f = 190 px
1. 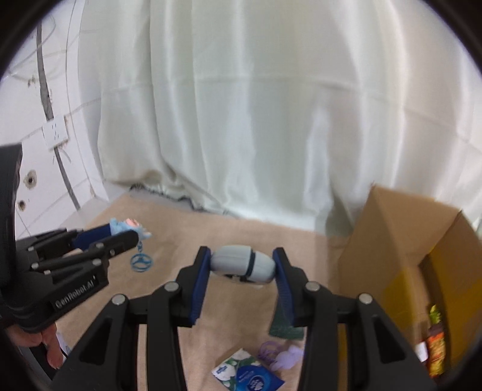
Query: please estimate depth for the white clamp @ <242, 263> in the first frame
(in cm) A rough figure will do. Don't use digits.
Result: ten centimetres
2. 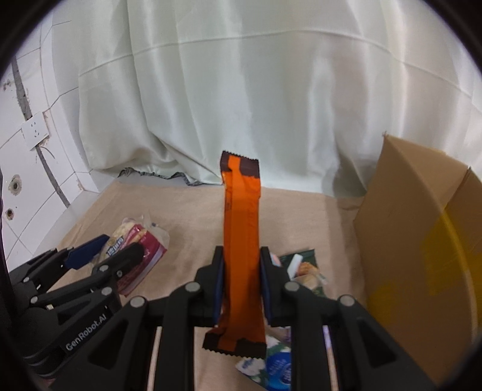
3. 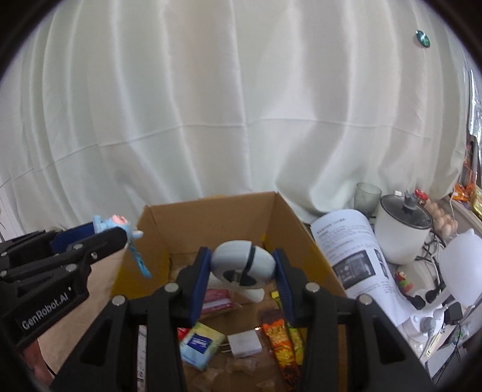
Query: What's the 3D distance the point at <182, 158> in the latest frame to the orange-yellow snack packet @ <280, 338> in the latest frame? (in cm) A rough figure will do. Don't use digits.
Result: thirty-seven centimetres
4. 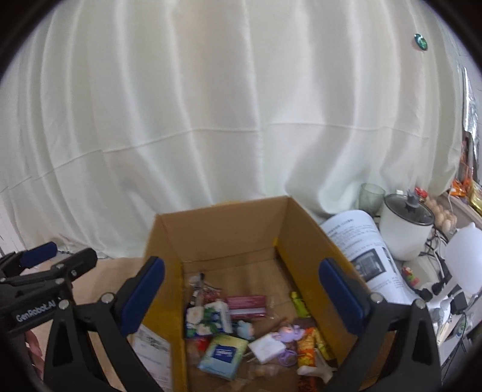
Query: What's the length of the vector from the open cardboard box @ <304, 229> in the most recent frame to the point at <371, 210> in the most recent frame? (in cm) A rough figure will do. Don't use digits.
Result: twenty-nine centimetres
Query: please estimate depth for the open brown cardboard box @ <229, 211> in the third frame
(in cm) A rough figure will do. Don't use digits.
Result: thirty-four centimetres
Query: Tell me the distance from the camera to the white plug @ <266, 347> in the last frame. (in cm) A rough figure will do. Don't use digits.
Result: twenty-one centimetres
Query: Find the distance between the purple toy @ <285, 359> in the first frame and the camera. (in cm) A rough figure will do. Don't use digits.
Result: sixteen centimetres
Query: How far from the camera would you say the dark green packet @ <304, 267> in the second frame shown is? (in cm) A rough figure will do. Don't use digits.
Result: twenty-one centimetres
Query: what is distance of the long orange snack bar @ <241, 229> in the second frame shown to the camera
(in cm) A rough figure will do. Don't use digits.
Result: eleven centimetres
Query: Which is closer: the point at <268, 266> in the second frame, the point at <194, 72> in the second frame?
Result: the point at <268, 266> in the second frame
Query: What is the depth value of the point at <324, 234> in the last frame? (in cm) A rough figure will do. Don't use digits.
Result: twenty-three centimetres
